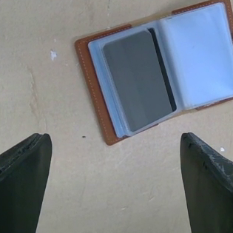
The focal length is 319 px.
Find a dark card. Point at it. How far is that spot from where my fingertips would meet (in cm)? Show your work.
Where the fingertips would meet: at (114, 140), depth ~ 14.8 cm
Dark card: at (138, 80), depth ~ 29.7 cm
Forward = object depth - fingertip depth = 29.7 - 14.8 = 14.9 cm
Right of the fingertips ~ 1.5 cm
Down from the fingertips ~ -3.1 cm
Total distance = sqrt(forward**2 + right**2 + down**2) = sqrt(14.9**2 + 1.5**2 + (-3.1)**2) = 15.3 cm
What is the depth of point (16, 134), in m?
0.276
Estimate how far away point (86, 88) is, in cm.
29.4
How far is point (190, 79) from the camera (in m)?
0.312
